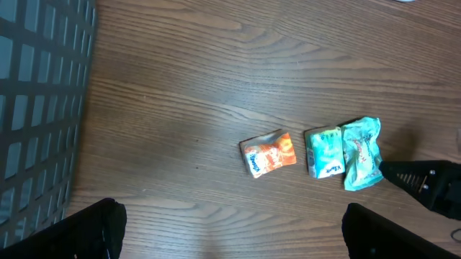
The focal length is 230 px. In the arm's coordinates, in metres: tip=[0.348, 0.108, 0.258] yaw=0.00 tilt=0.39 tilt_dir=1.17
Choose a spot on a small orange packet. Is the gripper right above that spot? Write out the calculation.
Small orange packet: pixel (268, 150)
Spot straight below the gripper: (203, 134)
Gap right in the picture ≈ 0.092 m
Gap up in the picture ≈ -0.019 m
Picture right, in the arm's axes = (cos(yaw), sin(yaw)) = (cos(0.00), sin(0.00)) = (1.000, 0.000)
Picture up, in the arm's axes = (-sin(yaw), cos(yaw)) = (0.000, 1.000)
Move = gap right × picture right + gap up × picture up = 0.092 × (1.000, 0.000) + (-0.019) × (0.000, 1.000) = (0.092, -0.019) m
Target = tip + move = (0.348, 0.108) + (0.092, -0.019) = (0.440, 0.089) m
Distance to move = √(0.092² + (-0.019)²) = 0.094 m
Lined up (within 0.02 m)? 0.094 ≥ 0.02, so no
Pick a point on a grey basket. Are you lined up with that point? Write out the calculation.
Grey basket: pixel (47, 26)
Spot straight below the gripper: (203, 134)
Gap right in the picture ≈ -0.131 m
Gap up in the picture ≈ 0.105 m
Picture right, in the arm's axes = (cos(yaw), sin(yaw)) = (cos(0.00), sin(0.00)) = (1.000, 0.000)
Picture up, in the arm's axes = (-sin(yaw), cos(yaw)) = (0.000, 1.000)
Move = gap right × picture right + gap up × picture up = -0.131 × (1.000, 0.000) + 0.105 × (0.000, 1.000) = (-0.131, 0.105) m
Target = tip + move = (0.348, 0.108) + (-0.131, 0.105) = (0.217, 0.213) m
Distance to move = √((-0.131)² + 0.105²) = 0.168 m
Lined up (within 0.02 m)? 0.168 ≥ 0.02, so no
